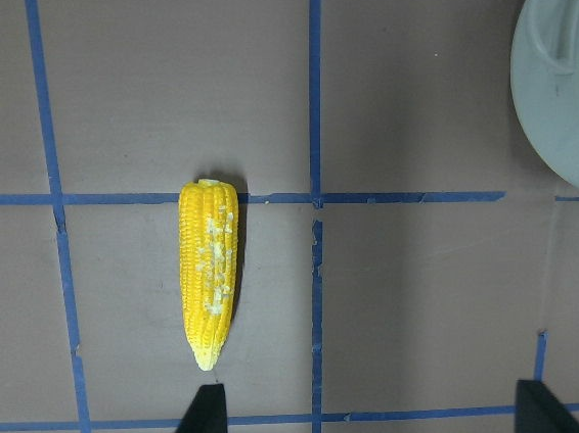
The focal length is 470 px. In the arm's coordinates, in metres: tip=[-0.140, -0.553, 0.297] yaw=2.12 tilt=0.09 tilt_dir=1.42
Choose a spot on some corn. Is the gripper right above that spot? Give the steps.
Corn: pixel (210, 273)
Spot straight below the gripper: (322, 228)
Gap right in the image ≈ -0.101 m
Gap up in the image ≈ -0.027 m
Image right, in the arm's axes = (cos(yaw), sin(yaw)) = (cos(2.12), sin(2.12)) = (-0.522, 0.853)
Image up, in the arm's axes = (-sin(yaw), cos(yaw)) = (-0.853, -0.522)
Move = gap right · image right + gap up · image up = -0.101 · (-0.522, 0.853) + (-0.027) · (-0.853, -0.522) = (0.076, -0.072) m
New position = tip + move = (-0.140, -0.553) + (0.076, -0.072) = (-0.064, -0.625) m
Distance to move = √(0.076² + (-0.072)²) = 0.105 m
Lined up (within 0.02 m)? 0.105 ≥ 0.02, so no
